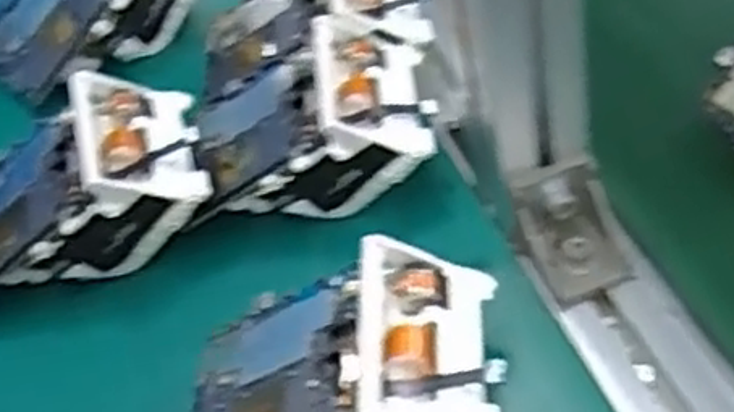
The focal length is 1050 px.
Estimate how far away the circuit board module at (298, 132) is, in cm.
47.4
